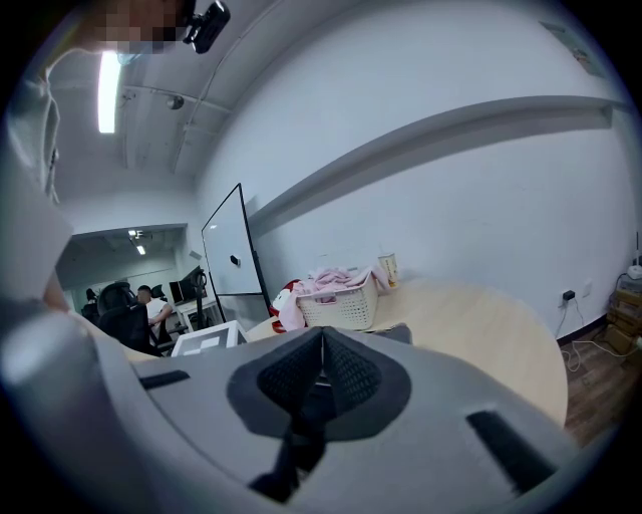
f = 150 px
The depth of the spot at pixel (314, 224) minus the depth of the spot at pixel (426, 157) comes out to forty-seven centimetres.
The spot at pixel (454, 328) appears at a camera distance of twenty-seven centimetres.
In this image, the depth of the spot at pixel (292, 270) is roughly one hundred twenty-seven centimetres.
